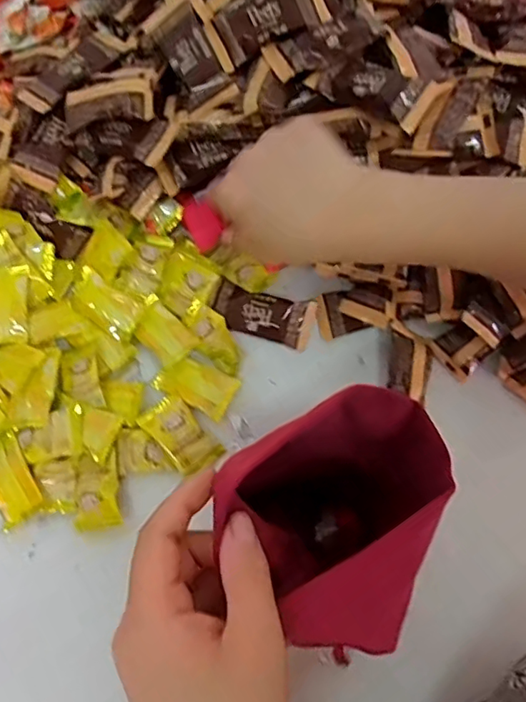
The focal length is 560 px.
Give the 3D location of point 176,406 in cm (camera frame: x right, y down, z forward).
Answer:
(-6.0, 3.8, 38.6)

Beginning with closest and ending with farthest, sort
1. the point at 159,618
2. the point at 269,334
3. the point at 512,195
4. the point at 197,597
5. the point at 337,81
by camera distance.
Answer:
the point at 159,618
the point at 197,597
the point at 512,195
the point at 337,81
the point at 269,334

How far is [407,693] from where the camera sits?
33.8cm

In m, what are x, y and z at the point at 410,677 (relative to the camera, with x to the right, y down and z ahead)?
(0.091, 0.201, 0.342)

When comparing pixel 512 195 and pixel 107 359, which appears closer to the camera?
pixel 512 195

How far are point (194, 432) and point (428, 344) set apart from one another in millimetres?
181

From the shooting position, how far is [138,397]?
1.284 ft

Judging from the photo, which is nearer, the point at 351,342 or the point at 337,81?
the point at 337,81

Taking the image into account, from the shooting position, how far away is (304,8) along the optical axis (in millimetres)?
374

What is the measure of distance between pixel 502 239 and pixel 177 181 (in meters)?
0.227

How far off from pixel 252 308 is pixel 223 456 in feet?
0.358

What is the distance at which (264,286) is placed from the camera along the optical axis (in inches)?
16.78

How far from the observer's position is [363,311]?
40.7cm

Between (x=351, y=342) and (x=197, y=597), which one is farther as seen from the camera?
(x=351, y=342)

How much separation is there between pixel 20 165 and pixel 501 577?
0.442 m

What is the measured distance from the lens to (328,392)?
0.409 metres

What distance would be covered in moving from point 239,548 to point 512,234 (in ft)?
0.726

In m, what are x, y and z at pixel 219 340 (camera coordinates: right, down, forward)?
(-0.031, -0.007, 0.402)

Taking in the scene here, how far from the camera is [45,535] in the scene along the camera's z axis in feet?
1.197

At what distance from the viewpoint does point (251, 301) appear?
1.347ft

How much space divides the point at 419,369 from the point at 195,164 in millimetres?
219

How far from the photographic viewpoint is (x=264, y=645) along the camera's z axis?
0.214 m

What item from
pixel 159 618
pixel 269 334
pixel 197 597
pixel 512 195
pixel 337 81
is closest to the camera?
pixel 159 618
